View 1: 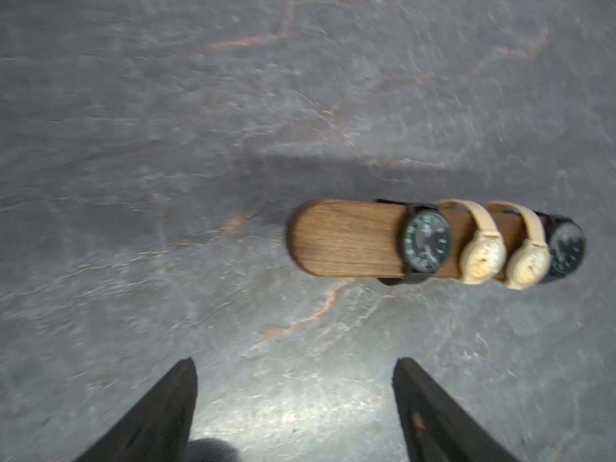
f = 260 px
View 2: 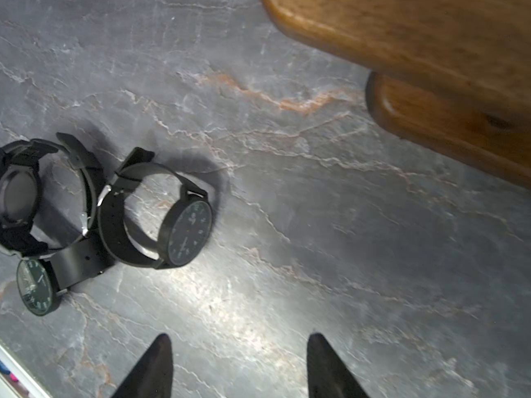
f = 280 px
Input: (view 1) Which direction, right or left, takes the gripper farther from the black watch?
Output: left
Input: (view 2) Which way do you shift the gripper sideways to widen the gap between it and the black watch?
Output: right
